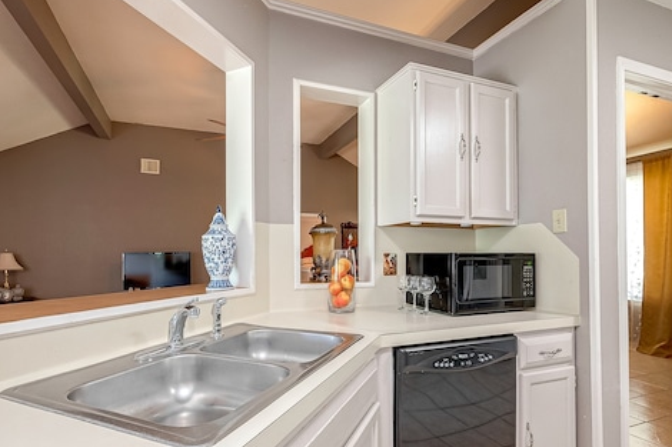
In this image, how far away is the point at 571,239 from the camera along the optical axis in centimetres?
181

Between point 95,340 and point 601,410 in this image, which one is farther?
point 601,410

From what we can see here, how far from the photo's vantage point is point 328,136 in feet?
17.8

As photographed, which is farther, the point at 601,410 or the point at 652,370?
the point at 652,370

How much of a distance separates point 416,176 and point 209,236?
104cm

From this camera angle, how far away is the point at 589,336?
168 centimetres

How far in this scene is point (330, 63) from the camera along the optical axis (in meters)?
2.18

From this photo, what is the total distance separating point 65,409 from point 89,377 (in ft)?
0.64

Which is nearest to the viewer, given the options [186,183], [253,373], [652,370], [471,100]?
[253,373]

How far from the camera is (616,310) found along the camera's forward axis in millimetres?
1742

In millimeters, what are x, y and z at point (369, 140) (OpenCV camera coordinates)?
(188, -476, 2255)

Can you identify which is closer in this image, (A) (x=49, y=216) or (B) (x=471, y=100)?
(B) (x=471, y=100)

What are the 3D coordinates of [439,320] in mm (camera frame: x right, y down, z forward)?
(449, 430, 1651)

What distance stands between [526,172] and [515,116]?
12.6 inches

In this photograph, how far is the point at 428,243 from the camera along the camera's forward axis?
233 cm

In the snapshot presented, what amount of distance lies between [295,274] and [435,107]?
1110mm

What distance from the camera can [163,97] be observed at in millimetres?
3911

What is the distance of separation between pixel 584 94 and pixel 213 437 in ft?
6.62

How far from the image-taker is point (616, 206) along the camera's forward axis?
5.86 feet

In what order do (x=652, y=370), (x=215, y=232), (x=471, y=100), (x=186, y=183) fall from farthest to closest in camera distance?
(x=186, y=183), (x=652, y=370), (x=471, y=100), (x=215, y=232)

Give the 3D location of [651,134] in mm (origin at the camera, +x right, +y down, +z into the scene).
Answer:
(3290, -910, 4219)

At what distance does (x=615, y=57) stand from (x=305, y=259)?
76.4 inches

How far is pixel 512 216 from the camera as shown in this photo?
210 cm
